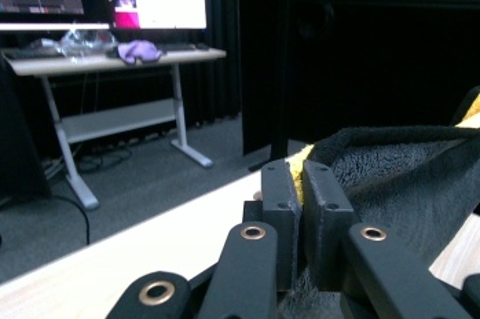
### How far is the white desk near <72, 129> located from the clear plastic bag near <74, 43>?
59.6 centimetres

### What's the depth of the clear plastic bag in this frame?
146.6 centimetres

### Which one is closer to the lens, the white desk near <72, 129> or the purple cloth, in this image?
the purple cloth

